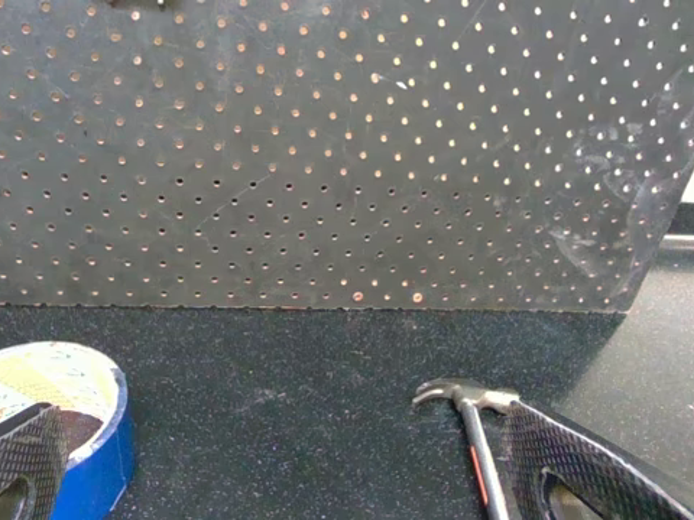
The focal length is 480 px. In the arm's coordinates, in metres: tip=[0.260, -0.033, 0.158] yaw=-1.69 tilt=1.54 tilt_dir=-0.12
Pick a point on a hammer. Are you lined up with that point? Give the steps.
Hammer: at (472, 397)
Spot straight below the gripper: below the image
Gap right in the image ≈ 0.131 m
Gap up in the image ≈ 0.152 m
Image right, in the arm's axes = (cos(yaw), sin(yaw)) = (cos(-1.69), sin(-1.69)) = (-0.119, -0.993)
Image up, in the arm's axes = (-sin(yaw), cos(yaw)) = (0.993, -0.119)
Move = gap right × image right + gap up × image up = 0.131 × (-0.119, -0.993) + 0.152 × (0.993, -0.119) = (0.135, -0.148) m
Target = tip + move = (0.260, -0.033) + (0.135, -0.148) = (0.395, -0.181) m
Length of the move = √(0.135² + (-0.148)²) = 0.200 m
Lined up (within 0.02 m)? 0.200 ≥ 0.02, so no
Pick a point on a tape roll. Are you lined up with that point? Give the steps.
Tape roll: at (54, 373)
Spot straight below the gripper: below the image
Gap right in the image ≈ -0.119 m
Gap up in the image ≈ 0.119 m
Image right, in the arm's axes = (cos(yaw), sin(yaw)) = (cos(-1.69), sin(-1.69)) = (-0.119, -0.993)
Image up, in the arm's axes = (-sin(yaw), cos(yaw)) = (0.993, -0.119)
Move = gap right × image right + gap up × image up = -0.119 × (-0.119, -0.993) + 0.119 × (0.993, -0.119) = (0.132, 0.104) m
Target = tip + move = (0.260, -0.033) + (0.132, 0.104) = (0.392, 0.071) m
Length of the move = √(0.132² + 0.104²) = 0.168 m
Lined up (within 0.02 m)? 0.168 ≥ 0.02, so no
